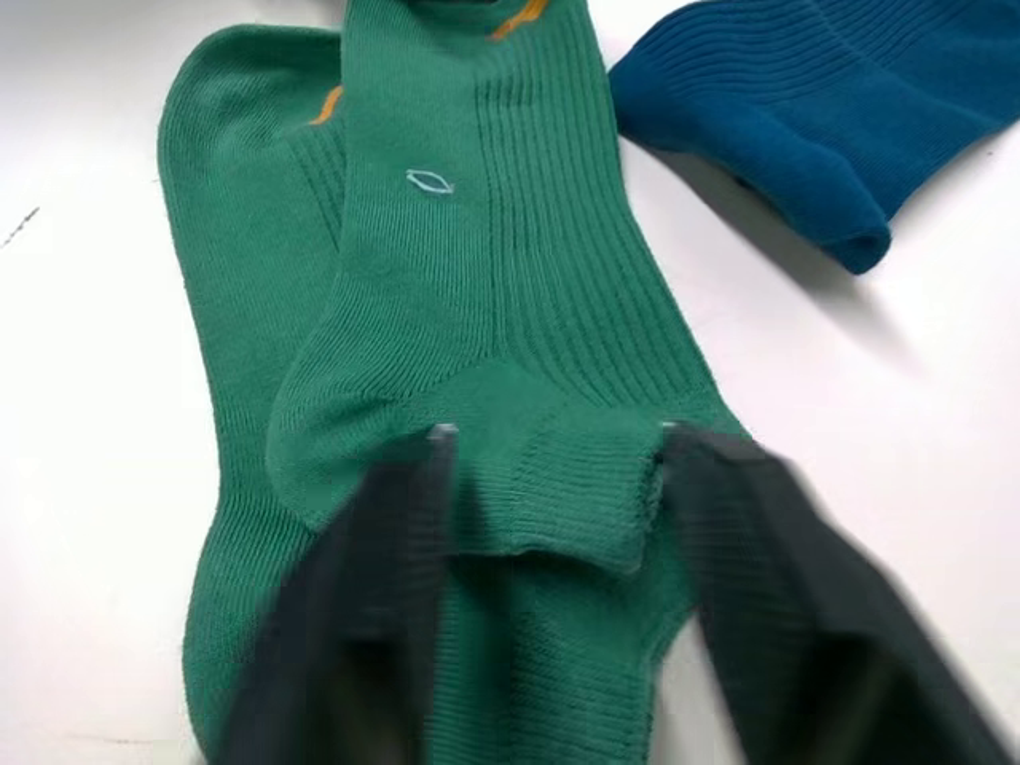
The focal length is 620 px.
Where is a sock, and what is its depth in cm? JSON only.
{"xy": [834, 104], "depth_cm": 18.2}
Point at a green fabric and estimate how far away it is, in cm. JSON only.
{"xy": [501, 306], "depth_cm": 13.9}
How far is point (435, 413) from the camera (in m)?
0.120
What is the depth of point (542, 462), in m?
0.105
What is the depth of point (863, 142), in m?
0.173
